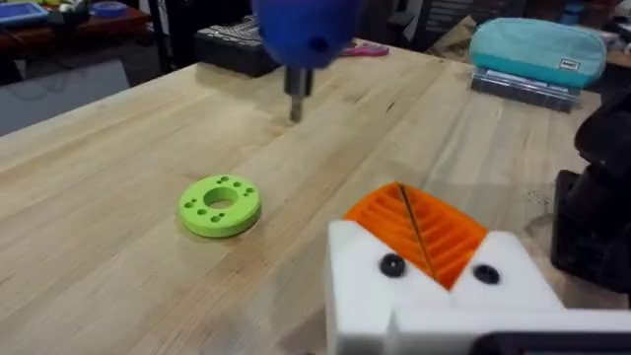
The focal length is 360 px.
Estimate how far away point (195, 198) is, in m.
0.40
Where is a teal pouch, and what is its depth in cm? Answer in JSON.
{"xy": [544, 50], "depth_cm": 69.1}
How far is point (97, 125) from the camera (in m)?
0.55
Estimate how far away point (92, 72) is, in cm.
139.7
